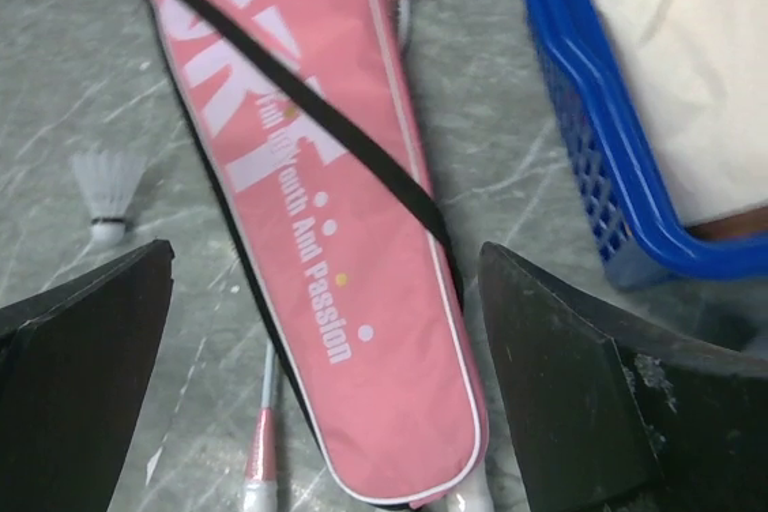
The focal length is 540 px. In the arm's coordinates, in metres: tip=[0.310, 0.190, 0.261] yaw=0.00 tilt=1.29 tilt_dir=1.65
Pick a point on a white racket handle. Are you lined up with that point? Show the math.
White racket handle: pixel (473, 490)
Where the gripper would land if it went straight down: (429, 343)
Offset right in the picture ~ 0.017 m
Offset up in the picture ~ -0.083 m
Picture right, in the arm's axes = (cos(yaw), sin(yaw)) = (cos(0.00), sin(0.00)) = (1.000, 0.000)
Picture up, in the arm's axes = (-sin(yaw), cos(yaw)) = (0.000, 1.000)
Move = offset right * picture right + offset up * picture up = 0.017 * (1.000, 0.000) + (-0.083) * (0.000, 1.000) = (0.017, -0.083) m
Goal = tip + move = (0.310, 0.190) + (0.017, -0.083) = (0.327, 0.107) m
Distance to move = sqrt(0.017**2 + (-0.083)**2) = 0.085 m
Lined up (within 0.02 m)? 0.085 >= 0.02, so no
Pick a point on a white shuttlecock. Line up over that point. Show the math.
White shuttlecock: pixel (106, 174)
Where the gripper would land if it went straight down: (429, 343)
Offset right in the picture ~ -0.295 m
Offset up in the picture ~ 0.165 m
Picture right, in the arm's axes = (cos(yaw), sin(yaw)) = (cos(0.00), sin(0.00)) = (1.000, 0.000)
Picture up, in the arm's axes = (-sin(yaw), cos(yaw)) = (0.000, 1.000)
Move = offset right * picture right + offset up * picture up = -0.295 * (1.000, 0.000) + 0.165 * (0.000, 1.000) = (-0.295, 0.165) m
Goal = tip + move = (0.310, 0.190) + (-0.295, 0.165) = (0.015, 0.355) m
Distance to move = sqrt((-0.295)**2 + 0.165**2) = 0.338 m
Lined up before moving (within 0.02 m)? 0.338 >= 0.02, so no
